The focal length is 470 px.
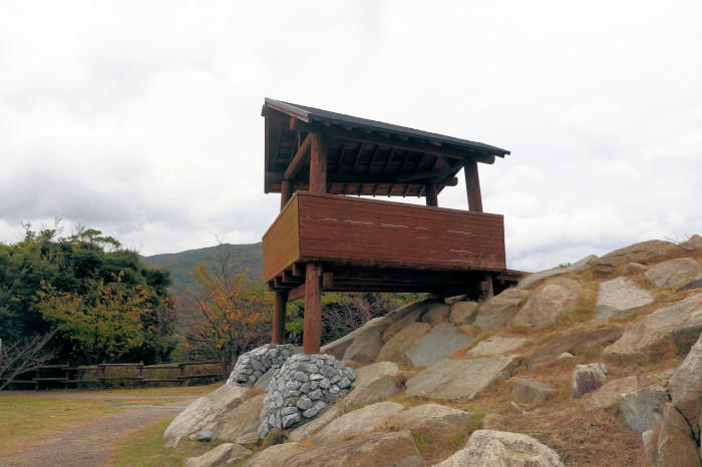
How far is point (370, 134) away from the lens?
12094 millimetres

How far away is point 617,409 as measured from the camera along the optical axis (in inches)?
221

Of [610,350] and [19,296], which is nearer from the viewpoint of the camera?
[610,350]

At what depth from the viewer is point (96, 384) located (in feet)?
83.6

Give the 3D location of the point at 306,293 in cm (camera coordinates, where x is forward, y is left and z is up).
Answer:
(1101, 104, -140)

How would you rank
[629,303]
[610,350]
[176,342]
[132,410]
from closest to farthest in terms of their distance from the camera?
1. [610,350]
2. [629,303]
3. [132,410]
4. [176,342]

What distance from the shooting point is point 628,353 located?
689cm

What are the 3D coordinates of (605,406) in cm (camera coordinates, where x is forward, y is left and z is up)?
(581, -314, -214)

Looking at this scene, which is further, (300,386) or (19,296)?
(19,296)

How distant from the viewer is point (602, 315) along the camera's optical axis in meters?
9.46

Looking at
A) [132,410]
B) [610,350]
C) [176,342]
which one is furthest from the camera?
[176,342]

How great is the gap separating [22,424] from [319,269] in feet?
35.7

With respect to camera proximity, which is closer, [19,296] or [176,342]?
[19,296]

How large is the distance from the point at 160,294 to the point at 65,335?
7.13 m

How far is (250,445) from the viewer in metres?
9.44

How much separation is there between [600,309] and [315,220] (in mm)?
6337

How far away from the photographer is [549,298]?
10.5m

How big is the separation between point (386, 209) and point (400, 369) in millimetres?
3804

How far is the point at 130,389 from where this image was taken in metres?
24.8

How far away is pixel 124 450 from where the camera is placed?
10938 mm

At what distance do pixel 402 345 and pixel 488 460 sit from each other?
7195mm

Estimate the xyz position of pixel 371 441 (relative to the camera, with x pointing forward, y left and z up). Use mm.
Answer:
(6043, -264, -2674)

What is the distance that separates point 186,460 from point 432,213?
7982mm
